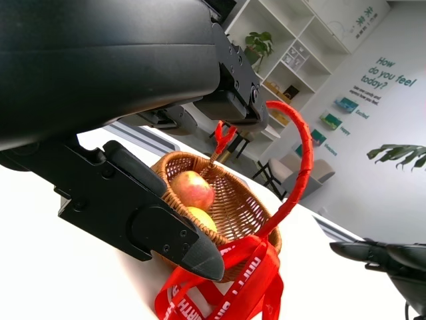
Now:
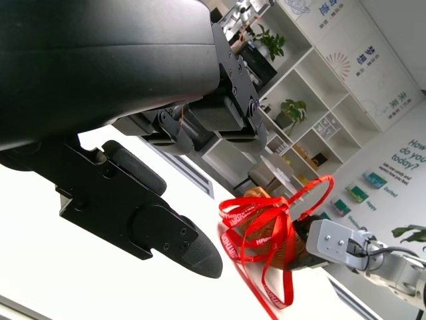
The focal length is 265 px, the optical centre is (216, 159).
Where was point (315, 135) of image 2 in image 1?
[285, 67]
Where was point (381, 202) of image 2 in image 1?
[353, 125]
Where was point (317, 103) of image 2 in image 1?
[283, 32]
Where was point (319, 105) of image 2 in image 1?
[284, 33]
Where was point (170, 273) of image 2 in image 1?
[135, 287]
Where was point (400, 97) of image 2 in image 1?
[366, 12]
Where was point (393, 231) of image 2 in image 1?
[368, 154]
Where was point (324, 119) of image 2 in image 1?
[292, 49]
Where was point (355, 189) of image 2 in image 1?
[329, 116]
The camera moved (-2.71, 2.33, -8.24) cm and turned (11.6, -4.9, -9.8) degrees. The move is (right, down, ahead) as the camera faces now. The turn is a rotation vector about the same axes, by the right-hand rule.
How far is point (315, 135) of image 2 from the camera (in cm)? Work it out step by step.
Same point in image 1: (285, 67)
Lens distortion: small
Corrected for the turn = (285, 67) rotated by (-11.6, 4.9, 9.8) degrees = (316, 137)
Disparity in y = 137 − 135 = 2 px, too small to triangulate
Estimated depth ≈ 399.8 cm
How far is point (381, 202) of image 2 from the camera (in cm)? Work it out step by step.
Same point in image 1: (353, 125)
Lens distortion: small
Corrected for the turn = (353, 125) rotated by (-11.6, 4.9, 9.8) degrees = (383, 205)
Disparity in y = 205 − 202 = 3 px, too small to triangulate
Estimated depth ≈ 304.9 cm
